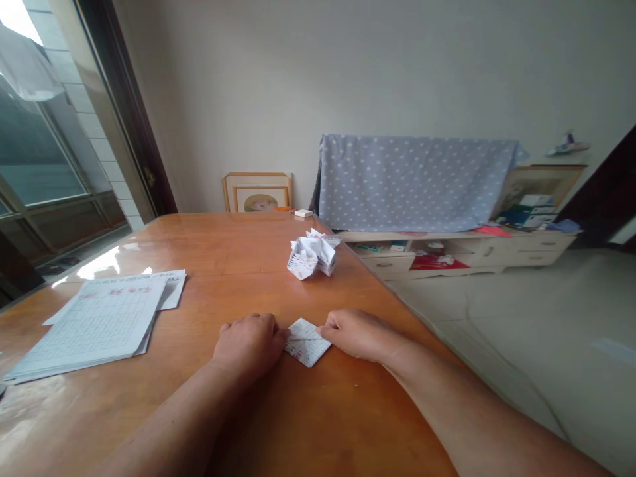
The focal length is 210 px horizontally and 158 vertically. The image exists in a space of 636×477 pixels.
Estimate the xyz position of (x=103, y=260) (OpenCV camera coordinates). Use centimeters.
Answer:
(-251.6, 34.5, 214.0)

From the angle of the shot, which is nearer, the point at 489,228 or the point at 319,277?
the point at 319,277

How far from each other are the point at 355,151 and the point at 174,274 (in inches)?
51.32

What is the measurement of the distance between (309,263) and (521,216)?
2.449 metres

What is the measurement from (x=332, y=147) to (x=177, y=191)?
1.092 meters

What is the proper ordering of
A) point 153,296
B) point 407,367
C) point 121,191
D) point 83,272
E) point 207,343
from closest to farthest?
point 407,367 < point 207,343 < point 153,296 < point 121,191 < point 83,272

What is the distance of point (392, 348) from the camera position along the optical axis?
10.07 inches

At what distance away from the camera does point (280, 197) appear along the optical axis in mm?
1552

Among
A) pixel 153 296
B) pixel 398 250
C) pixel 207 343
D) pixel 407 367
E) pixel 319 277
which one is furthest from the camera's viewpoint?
pixel 398 250

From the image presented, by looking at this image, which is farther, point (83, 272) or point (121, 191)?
point (83, 272)

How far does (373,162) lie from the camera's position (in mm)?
1404

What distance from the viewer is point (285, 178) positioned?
1546 millimetres

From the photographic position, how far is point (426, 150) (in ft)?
4.788

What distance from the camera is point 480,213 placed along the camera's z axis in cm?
186.4

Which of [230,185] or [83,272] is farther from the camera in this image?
[83,272]

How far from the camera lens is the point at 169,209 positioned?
1295 mm

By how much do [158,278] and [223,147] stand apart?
134.1 cm

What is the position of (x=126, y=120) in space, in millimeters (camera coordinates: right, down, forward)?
(-906, -745, 915)

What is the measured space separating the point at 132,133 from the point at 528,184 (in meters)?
3.058

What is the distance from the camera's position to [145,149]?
1.027 meters

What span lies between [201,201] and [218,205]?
125 mm

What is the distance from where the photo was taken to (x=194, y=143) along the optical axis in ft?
4.398

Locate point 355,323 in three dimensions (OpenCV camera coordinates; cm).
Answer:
(5.0, 15.6, 29.6)
